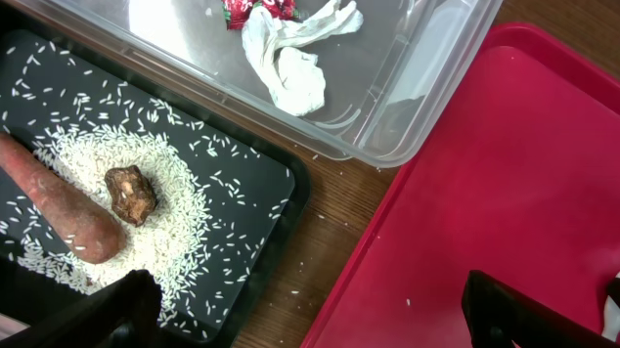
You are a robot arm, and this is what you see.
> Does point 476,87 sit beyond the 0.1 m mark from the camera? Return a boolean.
True
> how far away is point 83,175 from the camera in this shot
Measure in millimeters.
242
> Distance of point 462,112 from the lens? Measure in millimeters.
271
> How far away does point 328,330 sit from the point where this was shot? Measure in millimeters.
269
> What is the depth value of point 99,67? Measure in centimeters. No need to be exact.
24
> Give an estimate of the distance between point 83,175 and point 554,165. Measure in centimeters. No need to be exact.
40
